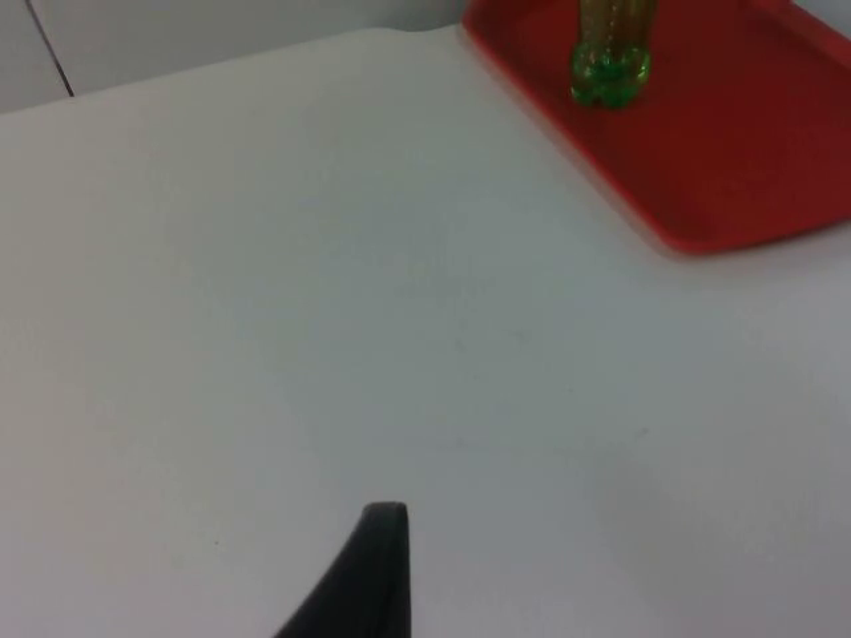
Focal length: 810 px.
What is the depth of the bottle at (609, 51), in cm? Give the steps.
Actual size ≈ 5.6 cm
Edges: (574, 49), (649, 55)
Apparent size = √((649 - 574)² + (55 - 49)²) = 75 px
Depth = focal length · actual size / apparent size = 810 · 5.6 / 75 = 60.5 cm
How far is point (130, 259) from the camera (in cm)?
56.9
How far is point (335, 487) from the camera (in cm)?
44.5
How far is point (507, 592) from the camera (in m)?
0.402
